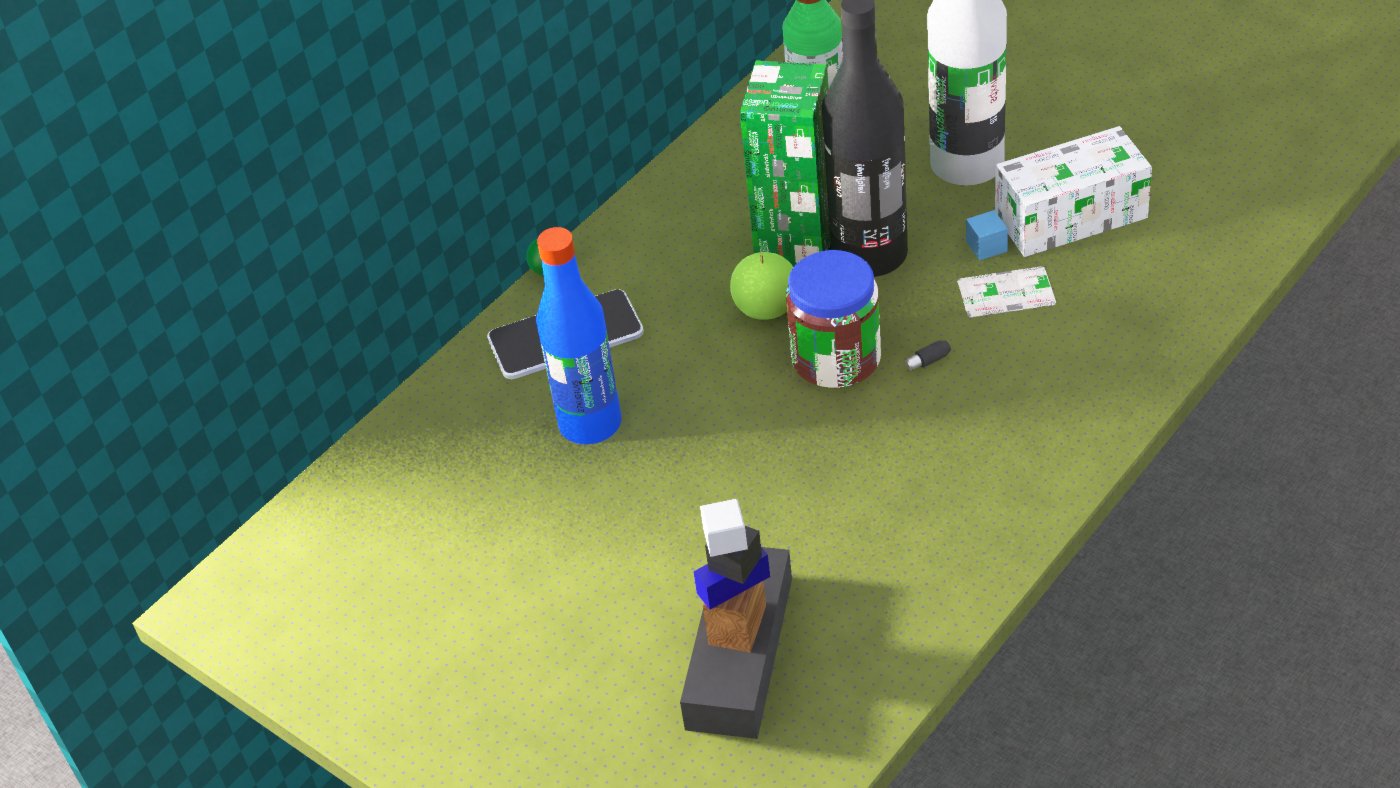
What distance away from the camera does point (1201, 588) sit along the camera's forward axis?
294.5 cm

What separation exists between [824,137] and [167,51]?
63.0 centimetres

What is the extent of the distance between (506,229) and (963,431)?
32.81 inches

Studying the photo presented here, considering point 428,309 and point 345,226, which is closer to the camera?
point 345,226

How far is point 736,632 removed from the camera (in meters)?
1.72

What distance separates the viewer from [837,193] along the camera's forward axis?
201.3 cm

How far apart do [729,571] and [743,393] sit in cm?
34.3

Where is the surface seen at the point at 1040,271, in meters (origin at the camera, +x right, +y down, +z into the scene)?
(0.331, -0.119, 2.058)

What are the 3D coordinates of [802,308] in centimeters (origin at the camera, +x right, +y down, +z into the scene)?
(9.3, -7.7, 191.7)

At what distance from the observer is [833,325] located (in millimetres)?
1912

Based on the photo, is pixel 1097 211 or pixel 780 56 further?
pixel 780 56

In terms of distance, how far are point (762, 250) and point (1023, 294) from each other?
0.26 meters

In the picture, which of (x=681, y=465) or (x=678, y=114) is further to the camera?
(x=678, y=114)

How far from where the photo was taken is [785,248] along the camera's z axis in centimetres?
207.4

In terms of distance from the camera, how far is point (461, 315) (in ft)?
8.43

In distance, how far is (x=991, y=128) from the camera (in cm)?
210.8

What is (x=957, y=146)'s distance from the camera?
2.12 meters
